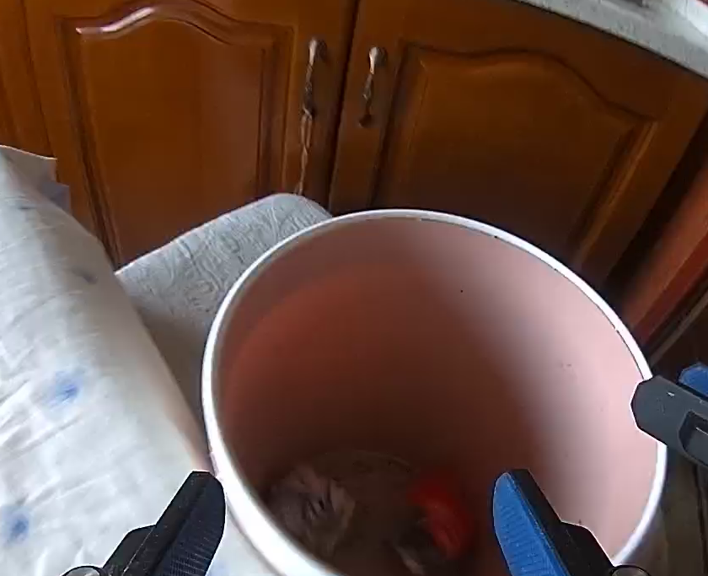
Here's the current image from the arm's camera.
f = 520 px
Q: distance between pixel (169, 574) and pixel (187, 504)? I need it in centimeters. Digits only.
1.8
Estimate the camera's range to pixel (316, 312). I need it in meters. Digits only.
0.282
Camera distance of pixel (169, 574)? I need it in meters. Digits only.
0.079
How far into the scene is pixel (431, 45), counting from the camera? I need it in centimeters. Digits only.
55.7
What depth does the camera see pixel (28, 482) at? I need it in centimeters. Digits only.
16.6
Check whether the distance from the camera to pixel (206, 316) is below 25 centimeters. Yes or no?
no
